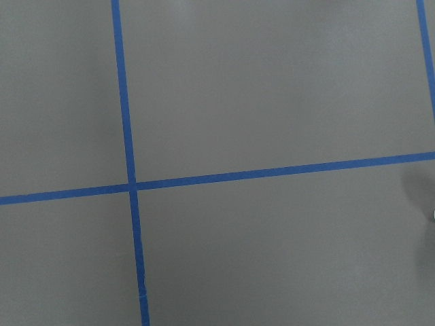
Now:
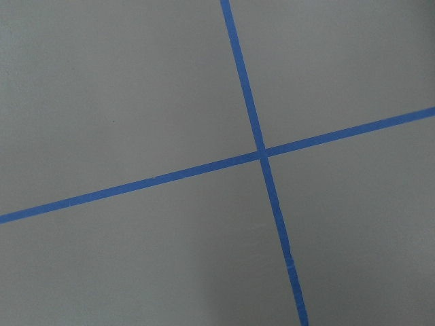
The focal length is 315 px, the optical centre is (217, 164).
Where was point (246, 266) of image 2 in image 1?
[101, 291]
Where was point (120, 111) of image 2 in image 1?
[5, 128]
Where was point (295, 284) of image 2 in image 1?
[145, 314]
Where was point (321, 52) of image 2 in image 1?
[198, 103]
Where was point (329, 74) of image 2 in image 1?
[203, 123]
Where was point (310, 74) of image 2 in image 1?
[186, 120]
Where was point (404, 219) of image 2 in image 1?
[252, 264]
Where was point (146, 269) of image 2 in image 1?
[5, 282]
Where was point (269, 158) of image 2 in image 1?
[138, 192]
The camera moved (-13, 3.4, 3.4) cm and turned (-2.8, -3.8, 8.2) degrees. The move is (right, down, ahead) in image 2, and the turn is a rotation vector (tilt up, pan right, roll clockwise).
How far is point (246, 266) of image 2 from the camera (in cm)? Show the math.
In image 1: (101, 291)
Lens distortion: small
With the camera's turn undone = (101, 291) rotated by (2.8, 3.8, -8.2) degrees = (143, 284)
Parallax in x = 143 - 246 = -103 px
Pixels from centre = 143 - 217 = -74 px
Depth = (focal length · move right - pixels from centre · move ahead) / parallax = (315 · (-13) - (-74) · 3.4) / (-103) = (-4095 - (-251.6)) / (-103) = -3843.4 / (-103) = 37.3 cm
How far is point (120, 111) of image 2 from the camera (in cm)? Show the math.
In image 1: (5, 128)
Lens distortion: small
With the camera's turn undone = (5, 128) rotated by (2.8, 3.8, -8.2) degrees = (29, 142)
Parallax in x = 29 - 120 = -91 px
Pixels from centre = 29 - 217 = -188 px
Depth = (focal length · move right - pixels from centre · move ahead) / parallax = (315 · (-13) - (-188) · 3.4) / (-91) = (-4095 - (-639.2)) / (-91) = -3455.8 / (-91) = 38.0 cm
